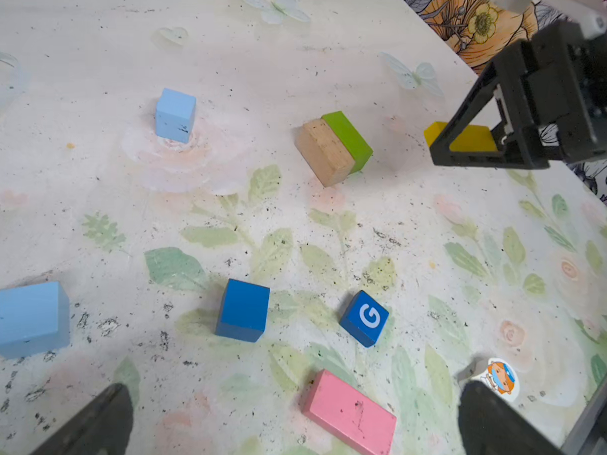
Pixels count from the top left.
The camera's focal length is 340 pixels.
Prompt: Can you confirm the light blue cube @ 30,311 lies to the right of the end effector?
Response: no

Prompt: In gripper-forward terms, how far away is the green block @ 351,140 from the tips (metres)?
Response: 0.291

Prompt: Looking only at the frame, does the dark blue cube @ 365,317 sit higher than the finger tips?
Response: yes

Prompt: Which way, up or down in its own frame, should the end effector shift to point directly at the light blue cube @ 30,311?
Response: down

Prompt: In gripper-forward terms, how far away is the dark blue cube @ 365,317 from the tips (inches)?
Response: 5.7

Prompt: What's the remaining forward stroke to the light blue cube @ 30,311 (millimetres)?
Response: 86

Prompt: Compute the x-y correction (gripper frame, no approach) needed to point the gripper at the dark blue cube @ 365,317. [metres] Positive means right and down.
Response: 0.056, 0.105

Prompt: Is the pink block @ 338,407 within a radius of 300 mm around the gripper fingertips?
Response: yes

